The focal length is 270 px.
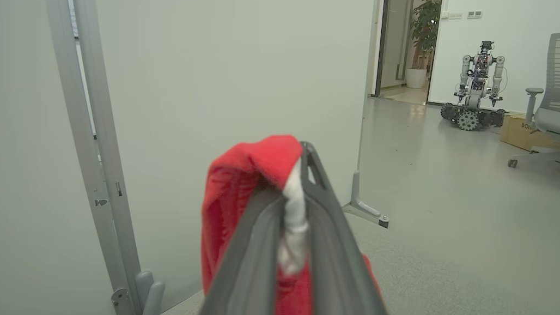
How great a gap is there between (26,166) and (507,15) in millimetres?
4090

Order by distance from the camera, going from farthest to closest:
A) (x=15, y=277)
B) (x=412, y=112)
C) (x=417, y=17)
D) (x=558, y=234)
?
(x=417, y=17), (x=412, y=112), (x=558, y=234), (x=15, y=277)

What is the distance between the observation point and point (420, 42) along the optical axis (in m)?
4.102

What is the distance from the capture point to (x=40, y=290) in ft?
1.821

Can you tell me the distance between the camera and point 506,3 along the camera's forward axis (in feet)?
8.895

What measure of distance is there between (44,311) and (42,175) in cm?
30.8

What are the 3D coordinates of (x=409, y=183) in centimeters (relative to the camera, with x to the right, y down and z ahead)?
(87.9, 17.6, 180.9)

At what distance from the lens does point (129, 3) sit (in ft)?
1.686

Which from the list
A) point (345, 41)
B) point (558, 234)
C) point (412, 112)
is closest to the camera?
point (345, 41)

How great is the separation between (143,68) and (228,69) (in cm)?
21.2

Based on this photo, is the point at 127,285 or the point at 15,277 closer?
the point at 15,277

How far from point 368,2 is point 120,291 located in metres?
1.262

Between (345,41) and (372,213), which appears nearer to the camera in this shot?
(345,41)

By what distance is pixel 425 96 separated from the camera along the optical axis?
4180mm

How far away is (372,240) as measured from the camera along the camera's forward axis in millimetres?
648

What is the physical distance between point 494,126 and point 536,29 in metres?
1.089

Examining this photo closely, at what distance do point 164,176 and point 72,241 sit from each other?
22.7 cm

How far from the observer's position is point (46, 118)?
481 mm

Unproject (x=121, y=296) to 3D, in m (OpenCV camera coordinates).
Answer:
(-0.395, 0.348, 0.684)

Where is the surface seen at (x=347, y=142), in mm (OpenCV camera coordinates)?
(300, -66, 1171)

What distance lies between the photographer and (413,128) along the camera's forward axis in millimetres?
2884

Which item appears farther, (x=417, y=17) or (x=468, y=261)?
(x=417, y=17)

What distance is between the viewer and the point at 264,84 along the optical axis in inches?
31.22
